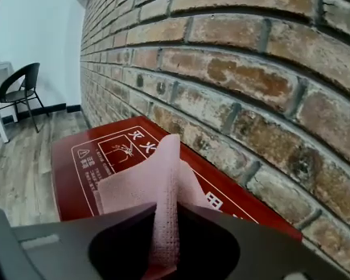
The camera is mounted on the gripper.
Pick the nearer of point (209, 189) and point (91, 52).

Point (209, 189).

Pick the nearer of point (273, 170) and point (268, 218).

Point (268, 218).

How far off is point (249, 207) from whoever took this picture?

12.3 cm.

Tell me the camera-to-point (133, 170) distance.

12.7 cm.

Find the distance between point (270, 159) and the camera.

13.4 cm.

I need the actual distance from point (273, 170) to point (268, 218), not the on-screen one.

6.0 cm.

